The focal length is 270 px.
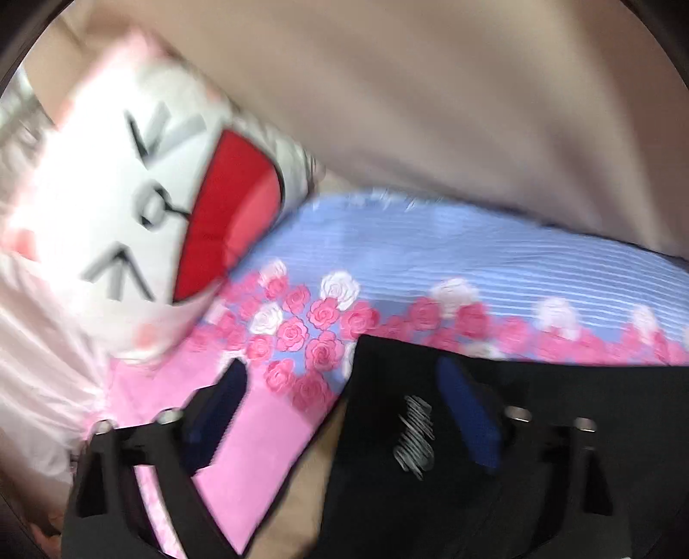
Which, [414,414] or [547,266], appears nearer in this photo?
[414,414]

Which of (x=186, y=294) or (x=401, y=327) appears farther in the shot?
(x=186, y=294)

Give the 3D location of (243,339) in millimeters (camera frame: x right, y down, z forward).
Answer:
(-98, 49, 237)

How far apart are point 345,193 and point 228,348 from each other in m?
0.215

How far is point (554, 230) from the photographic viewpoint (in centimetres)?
18.7

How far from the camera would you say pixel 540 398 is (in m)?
0.125

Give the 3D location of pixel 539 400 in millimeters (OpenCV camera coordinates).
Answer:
(122, 70, 125)

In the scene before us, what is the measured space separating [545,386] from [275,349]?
211mm

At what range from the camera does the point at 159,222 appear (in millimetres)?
206

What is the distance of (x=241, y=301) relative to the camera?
0.885ft

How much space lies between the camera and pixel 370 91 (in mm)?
151

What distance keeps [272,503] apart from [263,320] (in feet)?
0.539

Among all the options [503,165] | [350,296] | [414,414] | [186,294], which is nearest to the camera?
[414,414]

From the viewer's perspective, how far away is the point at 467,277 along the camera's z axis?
19.8 cm

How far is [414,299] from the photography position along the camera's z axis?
204mm

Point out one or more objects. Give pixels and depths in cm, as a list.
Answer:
- white cartoon-face pillow (142, 207): 18.9 cm
- small white logo (414, 439): 13.0 cm
- rose-print bedsheet (431, 267): 21.5 cm

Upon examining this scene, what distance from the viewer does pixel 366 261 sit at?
0.243m

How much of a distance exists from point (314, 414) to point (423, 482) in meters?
0.092
